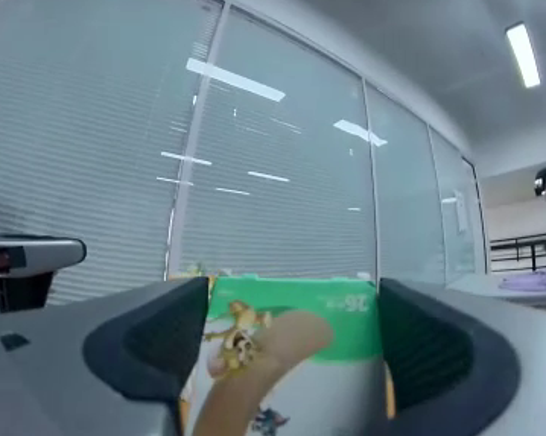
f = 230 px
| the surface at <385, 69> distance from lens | 1.60m. |
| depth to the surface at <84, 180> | 0.63m. |
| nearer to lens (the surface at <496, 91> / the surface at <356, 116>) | The surface at <356, 116>. |
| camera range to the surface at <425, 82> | 2.07m. |
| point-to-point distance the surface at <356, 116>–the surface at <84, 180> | 1.44m. |
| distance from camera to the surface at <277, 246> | 0.96m. |
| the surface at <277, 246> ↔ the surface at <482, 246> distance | 3.32m. |
